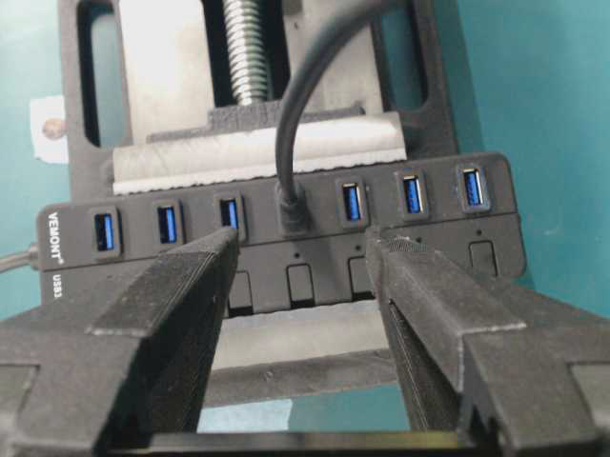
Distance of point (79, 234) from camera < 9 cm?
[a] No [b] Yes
a
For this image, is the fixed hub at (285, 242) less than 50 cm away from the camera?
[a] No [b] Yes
b
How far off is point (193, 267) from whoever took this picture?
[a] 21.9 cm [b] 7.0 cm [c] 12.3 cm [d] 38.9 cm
c
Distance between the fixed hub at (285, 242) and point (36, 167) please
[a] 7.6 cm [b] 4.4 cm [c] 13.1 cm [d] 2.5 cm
c
